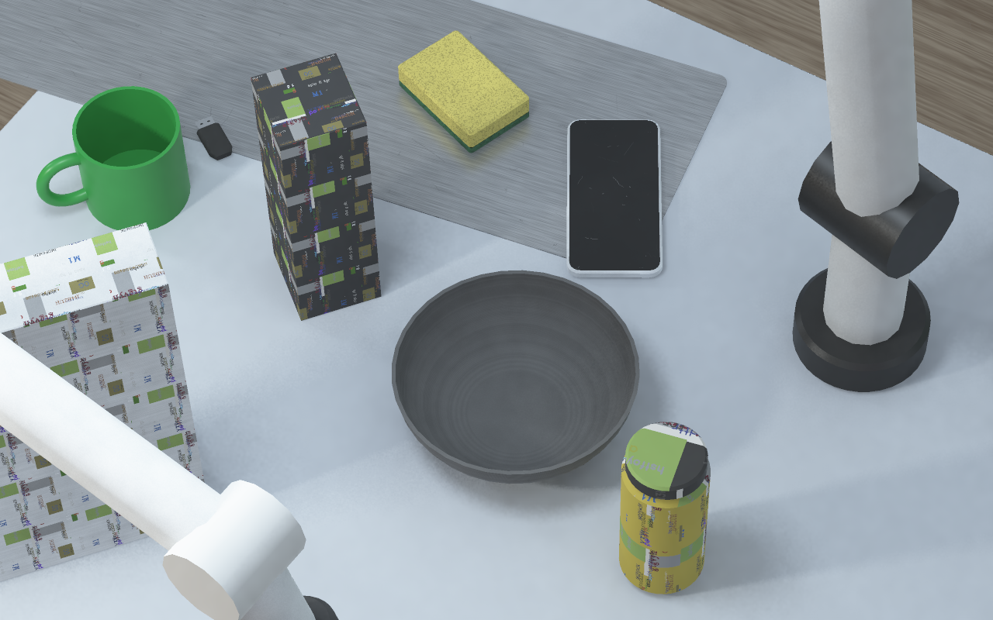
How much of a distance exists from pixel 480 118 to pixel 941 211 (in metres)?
0.422

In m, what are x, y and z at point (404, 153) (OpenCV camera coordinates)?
(-0.073, -0.125, 2.385)

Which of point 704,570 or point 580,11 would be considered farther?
point 580,11

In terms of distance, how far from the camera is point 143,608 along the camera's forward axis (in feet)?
7.044

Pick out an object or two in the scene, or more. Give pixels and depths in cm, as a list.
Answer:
- box [318, 185]: 217.0 cm
- bowl [515, 376]: 225.4 cm

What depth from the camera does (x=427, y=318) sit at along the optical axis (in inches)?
87.83

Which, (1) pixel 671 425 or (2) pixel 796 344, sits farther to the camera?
(2) pixel 796 344

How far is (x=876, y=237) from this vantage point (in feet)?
6.874

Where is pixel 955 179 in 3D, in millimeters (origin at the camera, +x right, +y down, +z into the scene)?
(360, -103, 2361)

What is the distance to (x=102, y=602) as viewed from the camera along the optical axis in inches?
84.67

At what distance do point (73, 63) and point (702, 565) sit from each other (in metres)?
0.691

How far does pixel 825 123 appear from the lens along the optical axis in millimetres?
2396

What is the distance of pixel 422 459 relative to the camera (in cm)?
221.6

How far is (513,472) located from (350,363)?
194 millimetres

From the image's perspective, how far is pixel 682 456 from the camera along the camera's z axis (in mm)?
2046

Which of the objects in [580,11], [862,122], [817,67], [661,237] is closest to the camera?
[862,122]

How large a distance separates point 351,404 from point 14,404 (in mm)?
610

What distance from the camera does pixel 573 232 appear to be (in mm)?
2325
